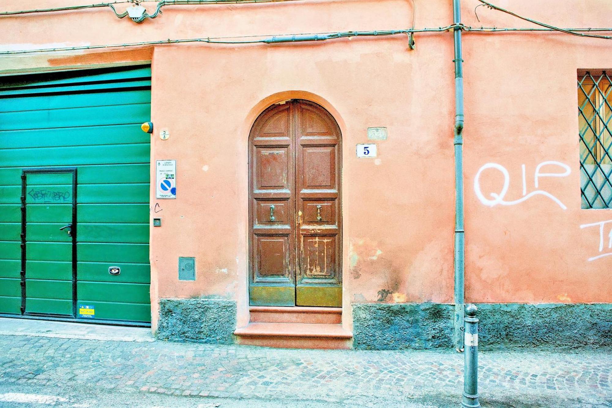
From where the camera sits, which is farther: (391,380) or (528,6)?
(528,6)

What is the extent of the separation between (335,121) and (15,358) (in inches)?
180

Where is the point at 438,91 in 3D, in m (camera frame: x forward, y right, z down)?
(4.45, 1.60, -1.36)

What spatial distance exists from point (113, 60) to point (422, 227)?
4.53m

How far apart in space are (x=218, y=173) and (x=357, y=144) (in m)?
1.75

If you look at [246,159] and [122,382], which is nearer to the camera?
[122,382]

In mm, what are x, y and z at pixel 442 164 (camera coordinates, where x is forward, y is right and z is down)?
(4426, 1627, -468)

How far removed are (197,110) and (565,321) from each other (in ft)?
16.7

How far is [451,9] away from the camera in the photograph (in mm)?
4457

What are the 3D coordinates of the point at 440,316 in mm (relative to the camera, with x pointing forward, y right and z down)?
(4375, 1586, 1331)

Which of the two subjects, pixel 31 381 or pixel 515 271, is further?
pixel 515 271

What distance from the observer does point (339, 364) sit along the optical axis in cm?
398

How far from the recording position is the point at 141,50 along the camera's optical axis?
475 cm

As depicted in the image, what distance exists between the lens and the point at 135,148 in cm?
507

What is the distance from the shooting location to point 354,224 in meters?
4.47

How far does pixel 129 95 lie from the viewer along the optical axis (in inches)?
201

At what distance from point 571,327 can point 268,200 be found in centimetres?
392

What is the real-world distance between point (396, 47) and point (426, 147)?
50.2 inches

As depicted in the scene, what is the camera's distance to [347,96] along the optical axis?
4500mm

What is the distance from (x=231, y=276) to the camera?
4.56 metres

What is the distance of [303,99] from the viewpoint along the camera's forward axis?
471cm
